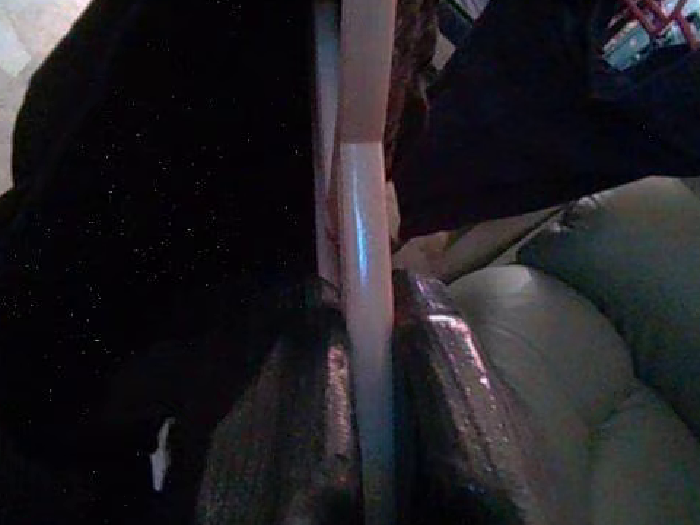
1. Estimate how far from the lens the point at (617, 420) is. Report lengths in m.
0.676m.
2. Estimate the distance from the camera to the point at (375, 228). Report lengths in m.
About 0.083m from the camera.
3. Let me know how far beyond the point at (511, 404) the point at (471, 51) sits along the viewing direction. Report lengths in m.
Just about 0.605m.
